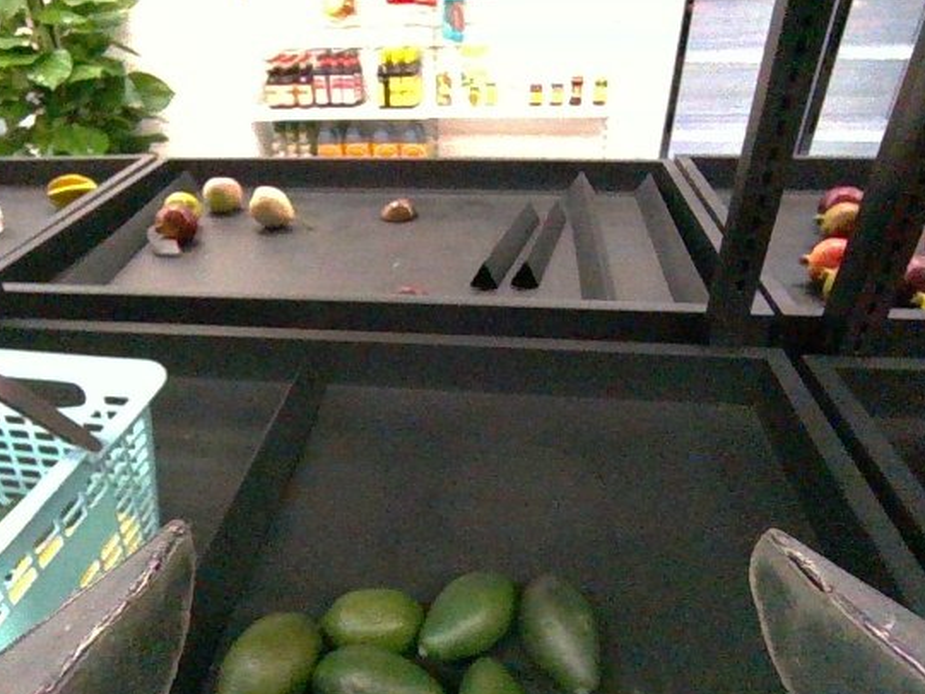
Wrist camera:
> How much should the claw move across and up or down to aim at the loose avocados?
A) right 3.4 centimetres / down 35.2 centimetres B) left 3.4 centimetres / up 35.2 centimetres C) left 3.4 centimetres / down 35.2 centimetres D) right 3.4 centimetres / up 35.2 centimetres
C
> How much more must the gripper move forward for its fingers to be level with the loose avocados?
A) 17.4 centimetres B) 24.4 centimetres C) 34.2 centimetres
B
